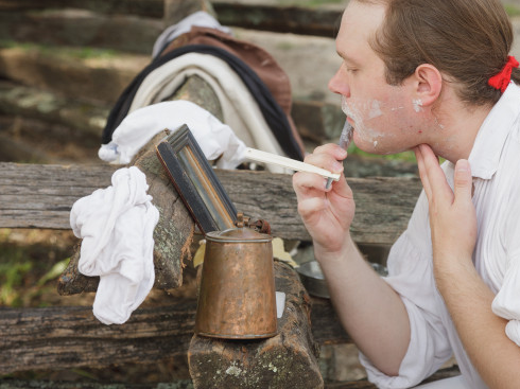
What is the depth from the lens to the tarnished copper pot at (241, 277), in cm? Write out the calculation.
Opposite edges: (240, 215), (233, 339)
Physical size parallel to the image plane ≈ 30.5 cm
Apparent size = √((240 − 233)² + (339 − 215)²) = 124 px
Focal length ≈ 710 px
Depth = focal length × physical size / apparent size = 710 × 30.5 / 124 = 174.6 cm
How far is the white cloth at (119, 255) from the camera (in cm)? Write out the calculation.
Opposite edges: (112, 175), (135, 310)
Physical size parallel to the image plane ≈ 32.8 cm
Apparent size = √((135 − 112)² + (310 − 175)²) = 137 px
Depth = focal length × physical size / apparent size = 710 × 32.8 / 137 = 170.0 cm
